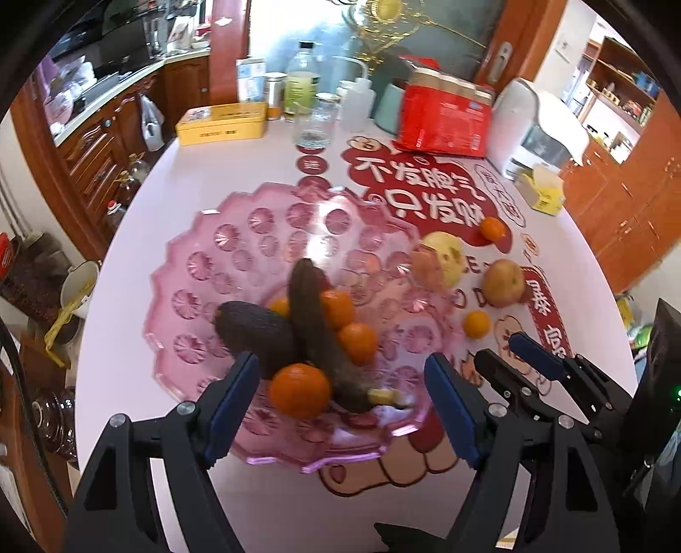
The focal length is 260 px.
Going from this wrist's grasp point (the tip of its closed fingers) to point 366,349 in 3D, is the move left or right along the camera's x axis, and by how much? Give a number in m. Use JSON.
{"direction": "right", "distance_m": 0.024}

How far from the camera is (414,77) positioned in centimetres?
38.2

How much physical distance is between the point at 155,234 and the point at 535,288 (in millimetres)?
613

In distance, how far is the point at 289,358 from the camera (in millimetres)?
197

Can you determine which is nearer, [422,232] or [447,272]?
[447,272]

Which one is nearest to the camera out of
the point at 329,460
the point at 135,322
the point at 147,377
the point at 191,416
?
the point at 191,416

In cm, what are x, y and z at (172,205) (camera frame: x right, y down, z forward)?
(-24.9, -12.4, 32.0)

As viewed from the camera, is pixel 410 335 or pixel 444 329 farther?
pixel 410 335

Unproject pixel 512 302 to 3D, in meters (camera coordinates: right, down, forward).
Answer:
(0.238, 0.019, 0.302)

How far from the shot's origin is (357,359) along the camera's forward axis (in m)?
0.218

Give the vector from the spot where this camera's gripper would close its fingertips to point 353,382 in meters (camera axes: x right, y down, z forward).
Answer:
(0.011, 0.035, 0.055)

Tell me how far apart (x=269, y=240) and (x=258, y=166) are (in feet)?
0.647

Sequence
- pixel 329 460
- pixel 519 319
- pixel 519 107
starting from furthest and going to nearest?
pixel 519 107, pixel 519 319, pixel 329 460

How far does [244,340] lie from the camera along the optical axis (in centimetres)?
19.0

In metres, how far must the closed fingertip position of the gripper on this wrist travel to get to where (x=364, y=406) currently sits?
0.070

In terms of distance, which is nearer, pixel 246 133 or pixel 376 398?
pixel 376 398

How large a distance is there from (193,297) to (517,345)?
0.285 metres

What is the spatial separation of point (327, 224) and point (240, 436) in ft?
0.754

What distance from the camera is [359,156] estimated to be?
0.457 m

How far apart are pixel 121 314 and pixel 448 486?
0.410m

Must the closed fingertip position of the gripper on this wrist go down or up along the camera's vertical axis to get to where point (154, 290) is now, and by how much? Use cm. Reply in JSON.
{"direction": "up", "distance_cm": 3.3}

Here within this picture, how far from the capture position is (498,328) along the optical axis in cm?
31.1

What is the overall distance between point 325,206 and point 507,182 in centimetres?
58.4

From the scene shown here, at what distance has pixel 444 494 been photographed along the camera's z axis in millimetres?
193

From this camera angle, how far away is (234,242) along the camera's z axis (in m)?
0.258

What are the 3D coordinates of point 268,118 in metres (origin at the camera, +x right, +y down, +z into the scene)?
(-0.161, -0.386, 0.488)

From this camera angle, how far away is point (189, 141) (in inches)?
15.76
